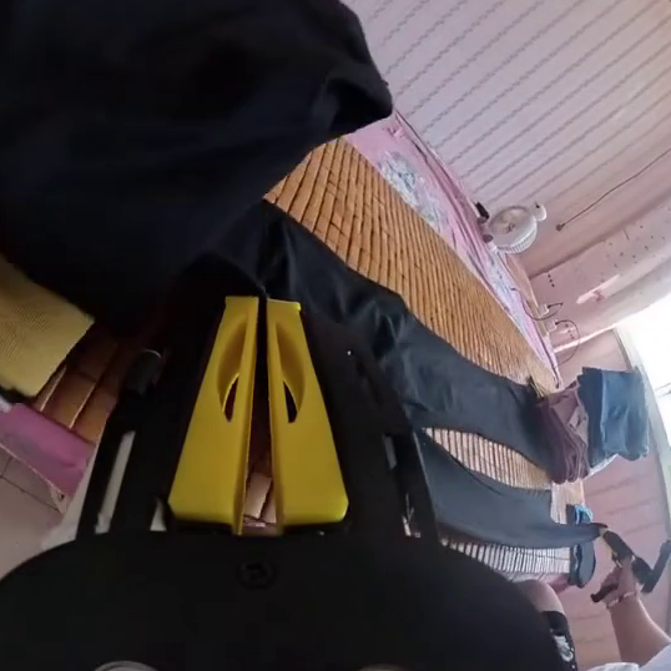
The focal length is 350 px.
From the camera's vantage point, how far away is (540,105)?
5.611 feet

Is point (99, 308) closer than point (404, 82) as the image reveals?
Yes

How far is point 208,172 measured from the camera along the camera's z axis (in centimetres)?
12.3

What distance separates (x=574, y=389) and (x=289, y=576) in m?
1.30

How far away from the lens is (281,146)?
0.15 m

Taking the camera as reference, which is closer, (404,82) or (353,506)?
(353,506)

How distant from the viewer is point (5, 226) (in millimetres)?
85

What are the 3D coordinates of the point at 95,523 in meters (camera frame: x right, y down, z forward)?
(-0.044, 0.038, 0.052)

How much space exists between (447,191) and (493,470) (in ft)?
4.24

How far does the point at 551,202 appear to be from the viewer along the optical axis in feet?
7.24

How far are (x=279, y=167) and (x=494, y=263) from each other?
1641mm

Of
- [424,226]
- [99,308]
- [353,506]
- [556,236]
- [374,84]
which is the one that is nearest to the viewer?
[353,506]

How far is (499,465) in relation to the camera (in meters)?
0.73

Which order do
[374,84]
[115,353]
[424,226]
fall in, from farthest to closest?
[424,226]
[115,353]
[374,84]

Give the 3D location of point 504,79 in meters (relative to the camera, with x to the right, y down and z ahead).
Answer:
(1.088, -1.454, 1.633)

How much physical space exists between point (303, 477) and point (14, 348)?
0.14 metres

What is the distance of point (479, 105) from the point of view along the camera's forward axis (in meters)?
1.79

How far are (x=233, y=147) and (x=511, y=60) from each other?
2333mm

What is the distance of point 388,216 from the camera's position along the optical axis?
2.725 feet

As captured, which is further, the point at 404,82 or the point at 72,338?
the point at 404,82

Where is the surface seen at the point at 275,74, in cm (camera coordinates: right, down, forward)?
(-2.1, -10.7, 11.7)

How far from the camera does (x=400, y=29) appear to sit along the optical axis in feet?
4.89

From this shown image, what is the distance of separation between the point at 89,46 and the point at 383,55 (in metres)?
2.18
